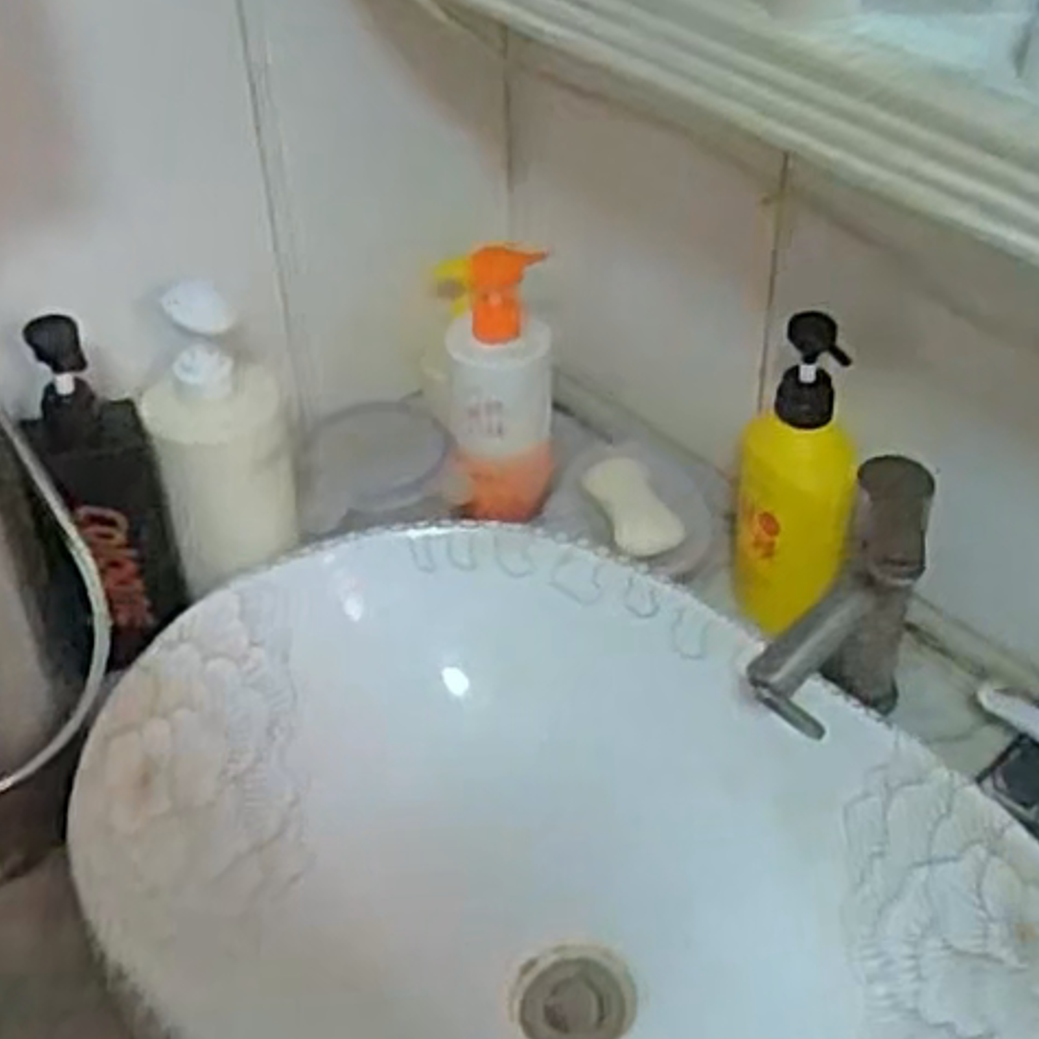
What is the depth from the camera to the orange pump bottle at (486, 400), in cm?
99.0
